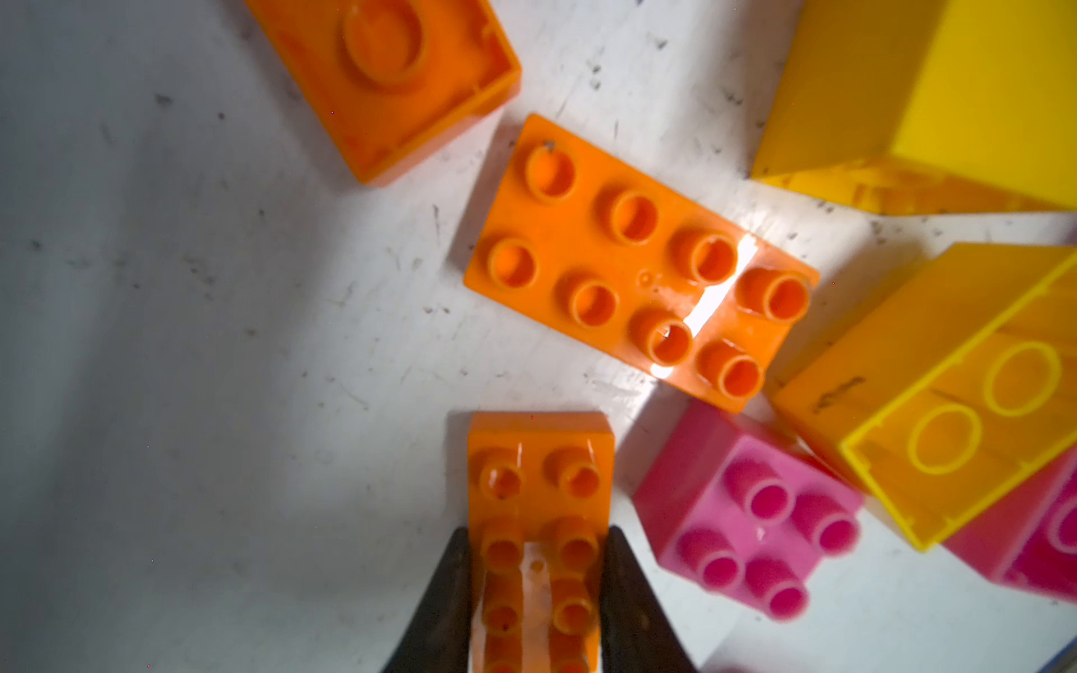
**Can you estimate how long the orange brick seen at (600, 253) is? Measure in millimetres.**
63 mm

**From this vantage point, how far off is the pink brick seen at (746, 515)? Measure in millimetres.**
74 mm

